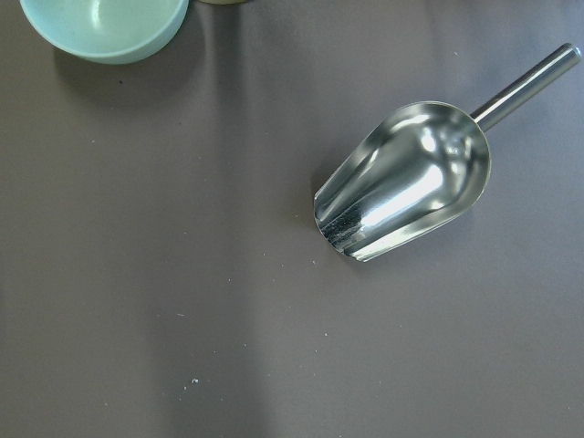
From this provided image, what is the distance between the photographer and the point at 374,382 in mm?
362

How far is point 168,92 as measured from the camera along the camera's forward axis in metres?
0.376

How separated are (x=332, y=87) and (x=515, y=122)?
0.540 ft

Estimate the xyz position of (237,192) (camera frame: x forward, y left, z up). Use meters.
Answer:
(0.371, 0.049, 0.022)

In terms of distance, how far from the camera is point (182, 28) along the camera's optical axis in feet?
1.244

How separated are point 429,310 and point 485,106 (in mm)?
174

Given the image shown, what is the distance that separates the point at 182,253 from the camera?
36.8 cm

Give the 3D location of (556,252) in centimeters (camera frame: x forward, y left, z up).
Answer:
(36.7, -22.9, -3.0)

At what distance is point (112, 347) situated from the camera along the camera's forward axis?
1.194ft

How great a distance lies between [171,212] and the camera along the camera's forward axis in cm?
37.0

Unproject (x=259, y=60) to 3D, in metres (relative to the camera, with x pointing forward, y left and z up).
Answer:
(0.377, 0.030, 0.140)

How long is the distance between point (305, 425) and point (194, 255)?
0.569 feet

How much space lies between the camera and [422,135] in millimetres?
347

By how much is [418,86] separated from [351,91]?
2.34 inches

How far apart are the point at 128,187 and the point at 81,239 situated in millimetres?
61

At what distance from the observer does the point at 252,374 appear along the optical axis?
1.189 ft

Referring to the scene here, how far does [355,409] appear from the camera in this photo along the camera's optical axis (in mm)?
361

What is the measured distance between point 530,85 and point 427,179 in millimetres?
103
